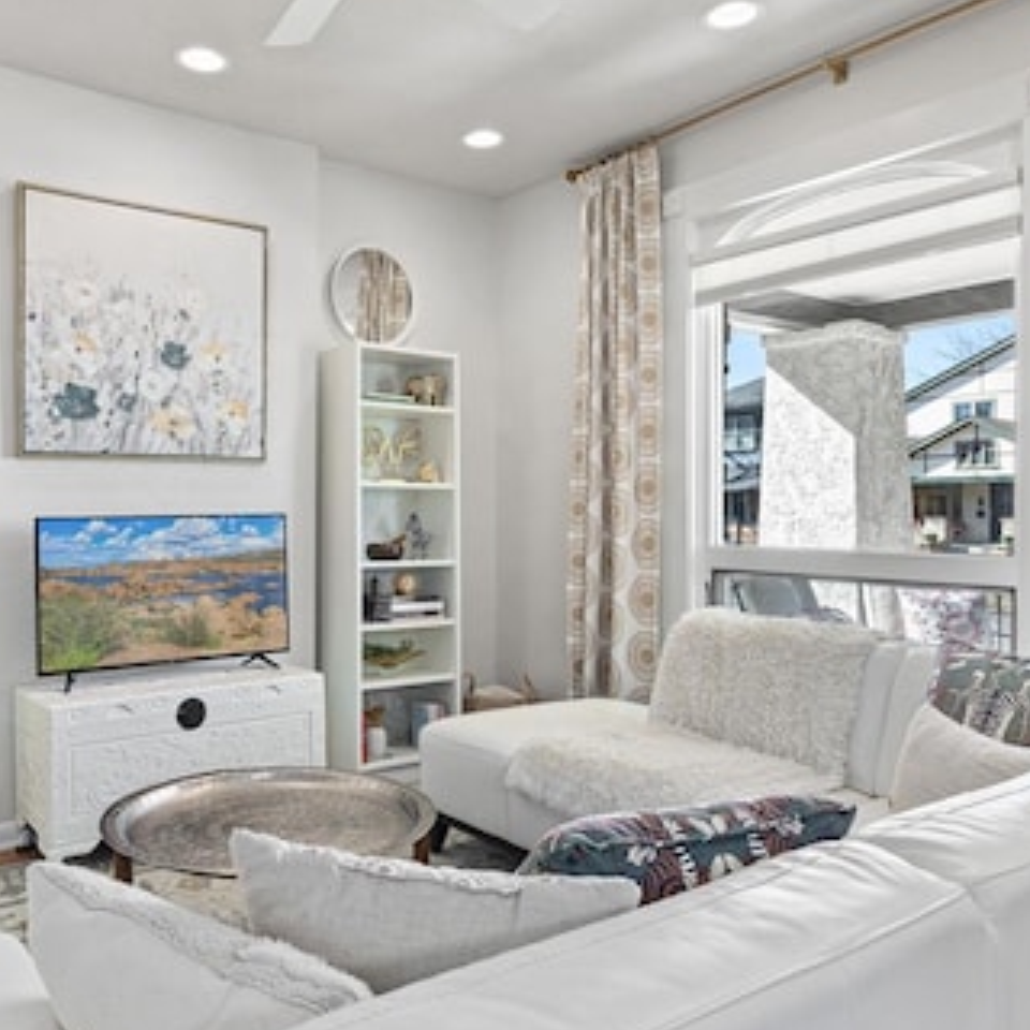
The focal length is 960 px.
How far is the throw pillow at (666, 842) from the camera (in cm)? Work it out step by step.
Edge pixels: (519, 865), (851, 829)
Actual size ≈ 38.9 cm
Size in pixels = √((851 - 519)² + (865 - 829)²) = 334 px
Distance = focal length × actual size / size in pixels = 960 × 38.9 / 334 = 111.8 cm
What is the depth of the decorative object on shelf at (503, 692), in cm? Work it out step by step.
Edge pixels: (463, 694), (537, 694)
Actual size ≈ 33.5 cm
Size in pixels = 537 - 463 = 74 px
Distance = focal length × actual size / size in pixels = 960 × 33.5 / 74 = 434.6 cm
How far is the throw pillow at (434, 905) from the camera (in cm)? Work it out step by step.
Edge pixels: (228, 848), (639, 902)
Actual size ≈ 40.4 cm
Size in pixels = √((639 - 228)² + (902 - 848)²) = 415 px
Distance = focal length × actual size / size in pixels = 960 × 40.4 / 415 = 93.5 cm
